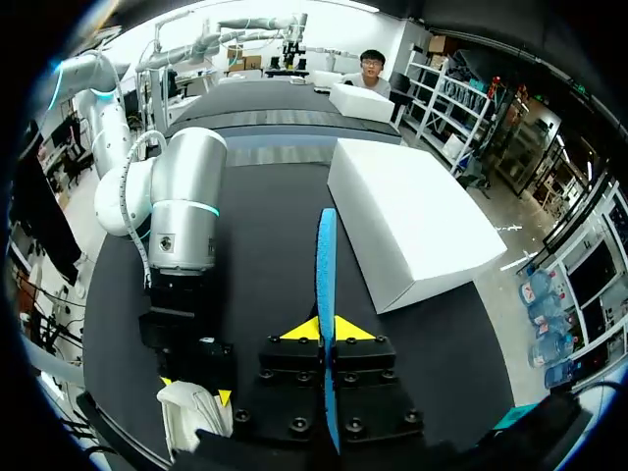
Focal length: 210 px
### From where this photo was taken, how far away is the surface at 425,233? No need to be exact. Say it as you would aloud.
Thirty centimetres

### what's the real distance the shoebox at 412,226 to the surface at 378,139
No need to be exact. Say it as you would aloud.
Eighty-eight centimetres

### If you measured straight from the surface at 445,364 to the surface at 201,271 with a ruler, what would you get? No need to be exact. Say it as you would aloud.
Forty-four centimetres

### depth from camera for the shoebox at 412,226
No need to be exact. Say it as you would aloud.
Thirty centimetres

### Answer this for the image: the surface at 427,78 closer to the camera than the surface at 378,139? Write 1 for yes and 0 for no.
0

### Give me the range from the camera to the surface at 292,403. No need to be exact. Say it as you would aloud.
Five centimetres

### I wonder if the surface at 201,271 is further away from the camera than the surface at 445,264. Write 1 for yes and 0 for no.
0

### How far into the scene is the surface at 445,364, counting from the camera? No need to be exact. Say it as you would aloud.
Thirty centimetres

